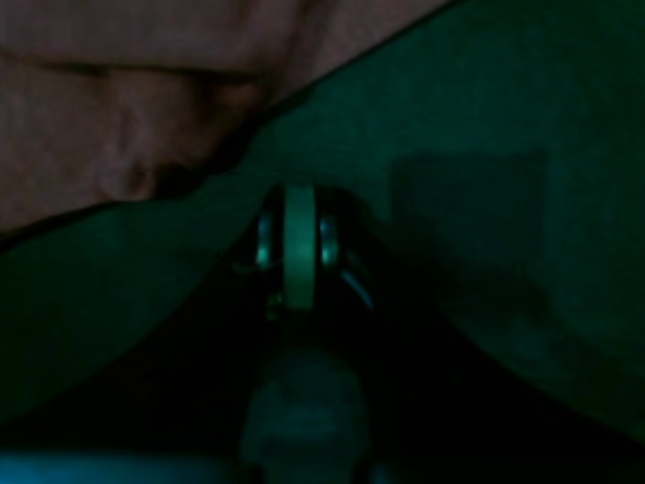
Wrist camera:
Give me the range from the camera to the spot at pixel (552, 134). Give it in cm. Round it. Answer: 11 cm.
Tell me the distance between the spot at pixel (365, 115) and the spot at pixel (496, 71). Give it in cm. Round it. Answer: Best guess: 4 cm.
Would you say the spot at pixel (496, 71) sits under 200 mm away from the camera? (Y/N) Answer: Y
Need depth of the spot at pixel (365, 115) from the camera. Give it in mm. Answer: It's 114 mm away.
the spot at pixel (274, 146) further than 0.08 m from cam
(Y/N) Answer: Y
